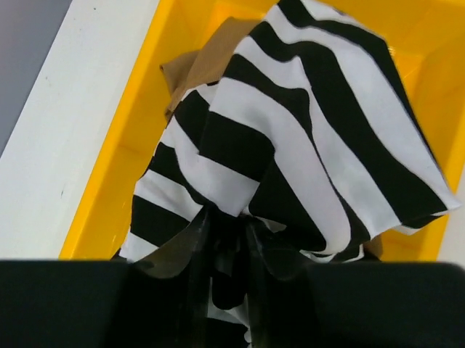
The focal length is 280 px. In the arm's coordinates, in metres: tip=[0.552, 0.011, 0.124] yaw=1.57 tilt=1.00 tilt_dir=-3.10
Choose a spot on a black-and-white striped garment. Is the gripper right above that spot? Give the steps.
Black-and-white striped garment: pixel (306, 141)
Spot straight below the gripper: (229, 213)
Offset right in the image ≈ 0.034 m
Offset up in the image ≈ 0.028 m
Image right, in the arm's axes = (cos(yaw), sin(yaw)) = (cos(1.57), sin(1.57)) = (0.001, 1.000)
Image up, in the arm's axes = (-sin(yaw), cos(yaw)) = (-1.000, 0.001)
Move = offset right × image right + offset up × image up = 0.034 × (0.001, 1.000) + 0.028 × (-1.000, 0.001) = (-0.028, 0.034) m
Goal = tip + move = (0.552, 0.011) + (-0.028, 0.034) = (0.524, 0.045) m
Length of the move = √((-0.028)² + 0.034²) = 0.044 m
Lined up (within 0.02 m)? 0.044 ≥ 0.02, so no
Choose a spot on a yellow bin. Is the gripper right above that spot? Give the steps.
Yellow bin: pixel (423, 30)
Spot straight below the gripper: (229, 213)
Offset right in the image ≈ 0.150 m
Offset up in the image ≈ 0.147 m
Image right, in the arm's axes = (cos(yaw), sin(yaw)) = (cos(1.57), sin(1.57)) = (0.001, 1.000)
Image up, in the arm's axes = (-sin(yaw), cos(yaw)) = (-1.000, 0.001)
Move = offset right × image right + offset up × image up = 0.150 × (0.001, 1.000) + 0.147 × (-1.000, 0.001) = (-0.147, 0.150) m
Goal = tip + move = (0.552, 0.011) + (-0.147, 0.150) = (0.405, 0.161) m
Length of the move = √((-0.147)² + 0.150²) = 0.210 m
Lined up (within 0.02 m)? 0.210 ≥ 0.02, so no
